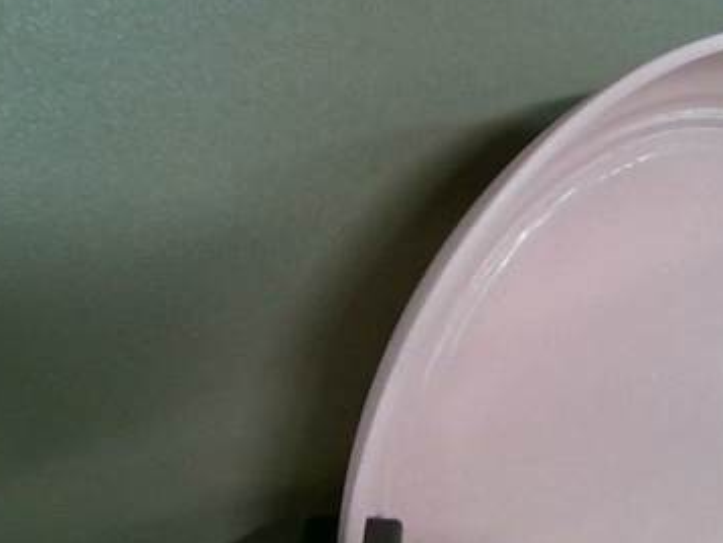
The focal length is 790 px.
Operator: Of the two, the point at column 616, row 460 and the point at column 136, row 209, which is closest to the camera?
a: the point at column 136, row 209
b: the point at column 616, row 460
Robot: a: the point at column 136, row 209
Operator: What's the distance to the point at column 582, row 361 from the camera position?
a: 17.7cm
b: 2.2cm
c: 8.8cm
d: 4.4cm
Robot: a: 17.7cm
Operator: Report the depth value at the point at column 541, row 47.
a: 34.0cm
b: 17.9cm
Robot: b: 17.9cm
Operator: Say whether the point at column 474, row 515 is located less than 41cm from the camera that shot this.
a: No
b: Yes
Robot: b: Yes
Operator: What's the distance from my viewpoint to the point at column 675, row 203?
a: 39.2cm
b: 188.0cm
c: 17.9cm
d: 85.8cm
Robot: c: 17.9cm
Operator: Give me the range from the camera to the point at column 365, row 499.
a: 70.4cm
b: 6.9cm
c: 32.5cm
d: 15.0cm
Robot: d: 15.0cm
